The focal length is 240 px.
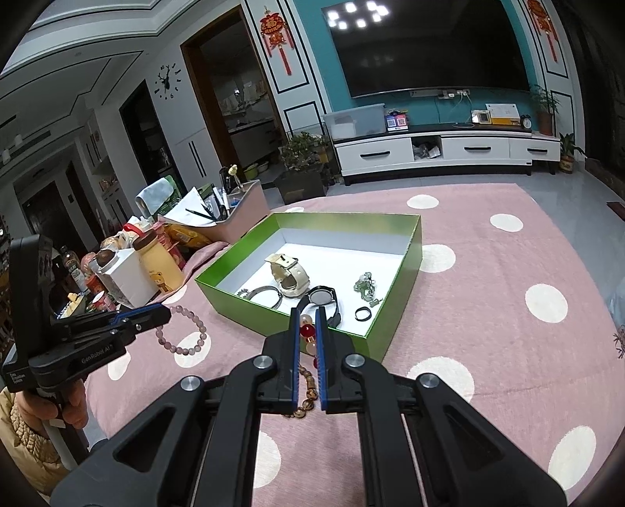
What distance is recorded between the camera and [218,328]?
0.339 metres

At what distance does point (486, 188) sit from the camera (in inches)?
17.30

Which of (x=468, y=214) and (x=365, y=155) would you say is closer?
(x=468, y=214)

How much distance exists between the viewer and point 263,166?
3.518 metres

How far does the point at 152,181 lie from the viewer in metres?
3.255

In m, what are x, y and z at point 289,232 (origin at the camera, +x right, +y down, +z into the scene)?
(-0.039, -0.041, 0.467)

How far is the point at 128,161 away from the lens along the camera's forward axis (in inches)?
108.30

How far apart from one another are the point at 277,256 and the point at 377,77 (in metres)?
1.949

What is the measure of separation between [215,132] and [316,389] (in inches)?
112.79

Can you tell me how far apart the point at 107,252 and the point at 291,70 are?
2.111m

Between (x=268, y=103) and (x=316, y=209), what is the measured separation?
3.897 metres

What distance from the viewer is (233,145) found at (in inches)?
106.39

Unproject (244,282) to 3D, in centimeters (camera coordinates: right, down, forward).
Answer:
(-11.5, 5.3, 41.6)

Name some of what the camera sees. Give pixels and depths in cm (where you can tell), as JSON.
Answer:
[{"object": "thin bangle", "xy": [266, 295]}, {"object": "small ring", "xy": [362, 313]}, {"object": "pale pink bead bracelet", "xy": [183, 332]}, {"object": "silvery trinket", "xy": [364, 286], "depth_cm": 31.8}, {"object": "black watch", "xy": [322, 303]}]

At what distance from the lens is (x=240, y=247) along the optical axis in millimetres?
404

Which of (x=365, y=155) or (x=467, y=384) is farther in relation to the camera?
(x=365, y=155)

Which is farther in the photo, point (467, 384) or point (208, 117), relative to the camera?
point (208, 117)

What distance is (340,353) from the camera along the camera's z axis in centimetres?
8.4
